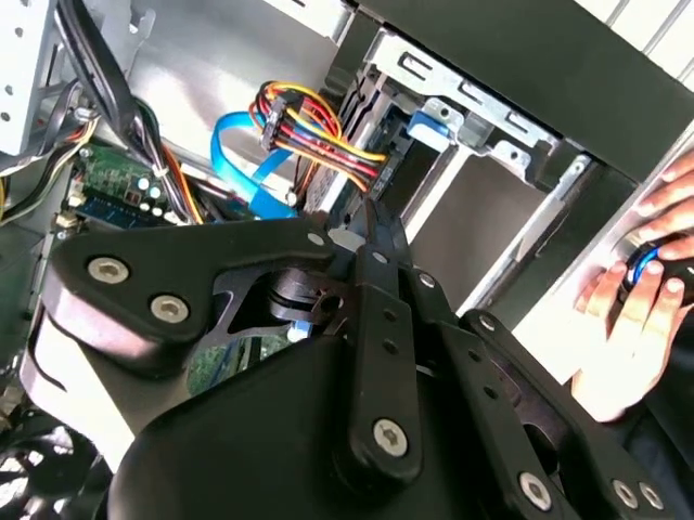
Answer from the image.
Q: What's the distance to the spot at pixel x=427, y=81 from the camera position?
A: roughly 15.0 cm
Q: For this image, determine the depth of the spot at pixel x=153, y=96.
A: roughly 30.2 cm
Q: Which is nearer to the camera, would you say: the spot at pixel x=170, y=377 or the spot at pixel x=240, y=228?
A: the spot at pixel x=170, y=377
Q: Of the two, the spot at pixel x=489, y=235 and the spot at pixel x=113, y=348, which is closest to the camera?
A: the spot at pixel x=113, y=348
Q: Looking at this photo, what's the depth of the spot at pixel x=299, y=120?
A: roughly 16.9 cm
